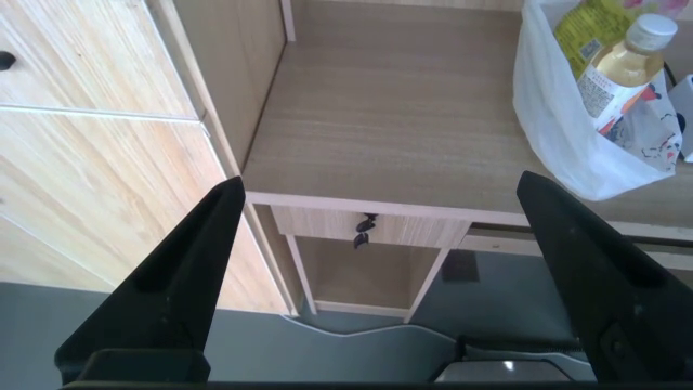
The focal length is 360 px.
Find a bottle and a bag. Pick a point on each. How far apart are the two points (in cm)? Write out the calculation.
Bottle: pixel (624, 66), depth ≈ 40.0 cm
Bag: pixel (602, 166), depth ≈ 39.8 cm
Offset in the image plane ≈ 11.5 cm
Depth offset = 40.0 − 39.8 = 0.2 cm
Distance = √(offset in the image plane² + depth offset²) = √(11.5² + 0.2²) = 11.5 cm
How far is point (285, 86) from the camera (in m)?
0.578
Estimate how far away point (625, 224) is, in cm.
45.3
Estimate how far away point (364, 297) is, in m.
1.004
